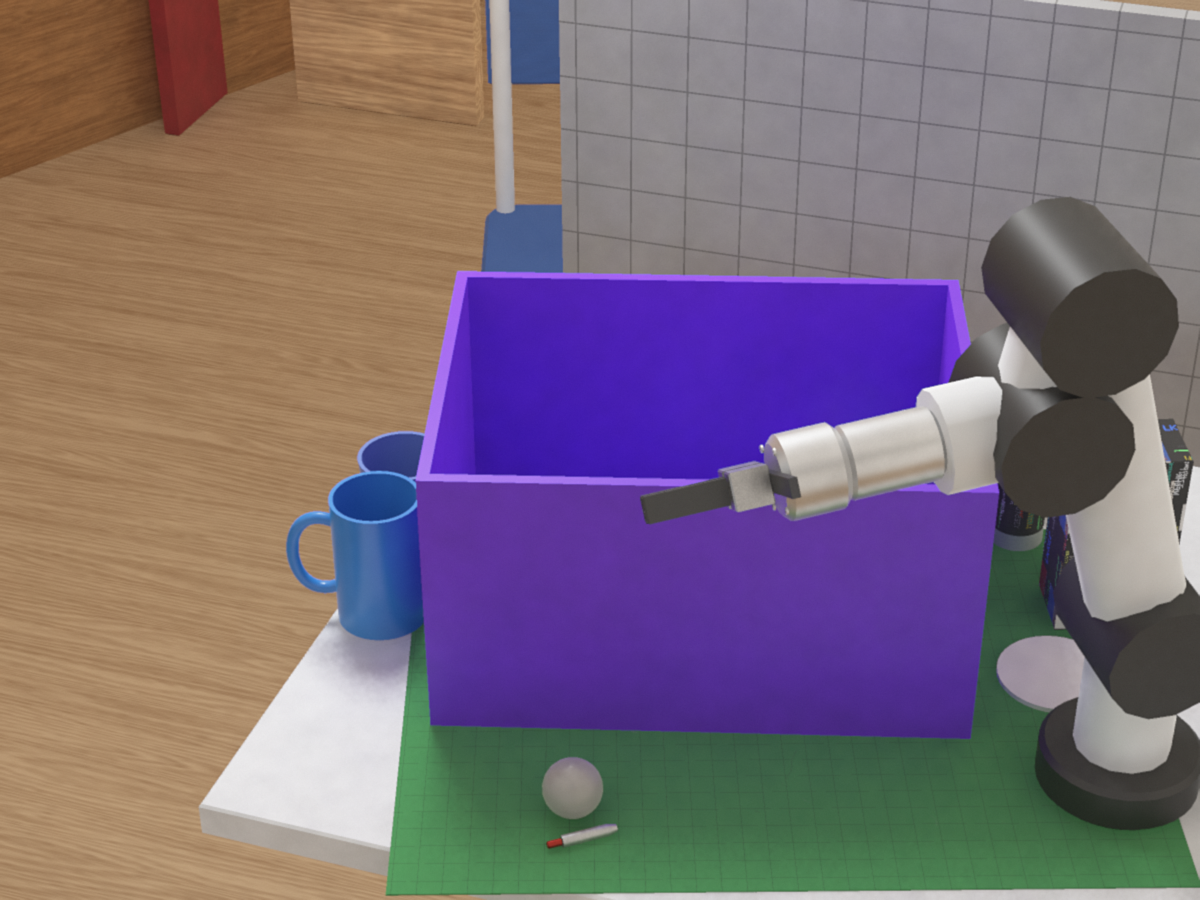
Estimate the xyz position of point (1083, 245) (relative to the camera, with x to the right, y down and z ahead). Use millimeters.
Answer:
(288, -122, 1317)

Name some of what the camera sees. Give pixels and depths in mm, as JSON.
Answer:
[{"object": "plug", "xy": [583, 836], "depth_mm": 1534}, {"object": "ball", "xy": [572, 788], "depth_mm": 1534}]

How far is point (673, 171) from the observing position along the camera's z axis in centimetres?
213.8

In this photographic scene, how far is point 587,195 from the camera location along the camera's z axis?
218.2 centimetres

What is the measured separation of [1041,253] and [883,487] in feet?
0.569

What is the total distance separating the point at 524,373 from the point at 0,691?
1573mm

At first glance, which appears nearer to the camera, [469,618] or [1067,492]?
[1067,492]

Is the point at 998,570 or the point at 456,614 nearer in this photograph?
the point at 456,614

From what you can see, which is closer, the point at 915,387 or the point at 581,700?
the point at 581,700

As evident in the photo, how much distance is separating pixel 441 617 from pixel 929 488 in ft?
1.182

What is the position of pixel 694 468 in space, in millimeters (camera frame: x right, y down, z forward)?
(79, 16, 1859)

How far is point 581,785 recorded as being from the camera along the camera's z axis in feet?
5.036

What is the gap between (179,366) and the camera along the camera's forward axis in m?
3.857

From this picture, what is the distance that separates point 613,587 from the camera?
61.70 inches

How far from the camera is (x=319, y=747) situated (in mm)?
1627

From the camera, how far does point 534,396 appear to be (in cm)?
182.6

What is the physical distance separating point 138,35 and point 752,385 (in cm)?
308.3

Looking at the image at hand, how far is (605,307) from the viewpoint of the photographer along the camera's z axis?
5.830ft
